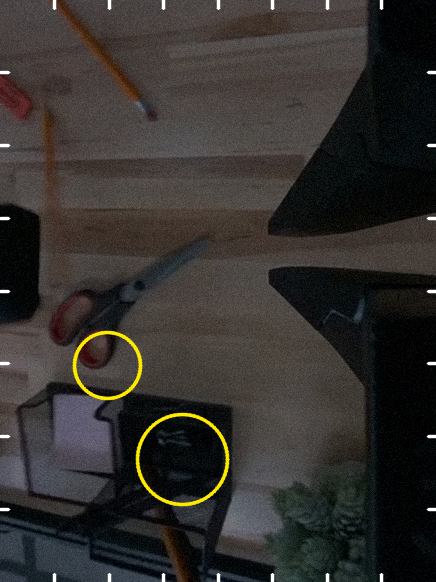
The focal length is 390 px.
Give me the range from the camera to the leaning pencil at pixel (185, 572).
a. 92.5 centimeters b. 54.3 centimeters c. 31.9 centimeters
c

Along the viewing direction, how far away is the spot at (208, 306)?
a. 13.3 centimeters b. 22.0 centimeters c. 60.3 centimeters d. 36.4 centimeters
d

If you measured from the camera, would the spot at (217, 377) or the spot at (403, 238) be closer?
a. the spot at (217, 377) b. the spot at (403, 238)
b

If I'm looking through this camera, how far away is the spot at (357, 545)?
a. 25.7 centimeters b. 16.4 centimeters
a

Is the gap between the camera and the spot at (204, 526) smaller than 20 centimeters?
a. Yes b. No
b

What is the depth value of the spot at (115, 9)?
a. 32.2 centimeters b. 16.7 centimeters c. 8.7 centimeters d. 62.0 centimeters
a

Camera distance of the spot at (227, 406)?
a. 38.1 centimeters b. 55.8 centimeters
a

